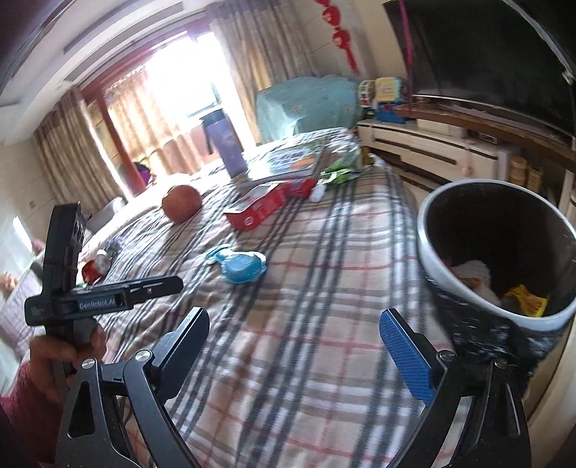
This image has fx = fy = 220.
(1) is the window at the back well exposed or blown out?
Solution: it's blown out, with the glass showing up mostly as bright white.
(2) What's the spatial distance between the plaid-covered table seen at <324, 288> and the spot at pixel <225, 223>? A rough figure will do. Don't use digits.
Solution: twenty-three centimetres
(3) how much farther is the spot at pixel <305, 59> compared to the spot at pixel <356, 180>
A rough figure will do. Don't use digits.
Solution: one hundred sixty-one centimetres
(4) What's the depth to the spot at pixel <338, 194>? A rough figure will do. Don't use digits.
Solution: thirty centimetres
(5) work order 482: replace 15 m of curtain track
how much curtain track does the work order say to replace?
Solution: it says to replace 15 m of curtain track.
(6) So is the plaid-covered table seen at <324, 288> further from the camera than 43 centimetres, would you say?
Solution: no
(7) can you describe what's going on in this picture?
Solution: a table with a striped, plaid-like cover fills the middle of a room, with a few things scattered on it, including a red box and a small blue object. a big black round bin stands on the right, and a hand holds a black device at the left edge. there's a bright window with curtains at the back, and black gripper jaws reach in from the bottom.
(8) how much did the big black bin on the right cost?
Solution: there's no way to tell its price from the photo.
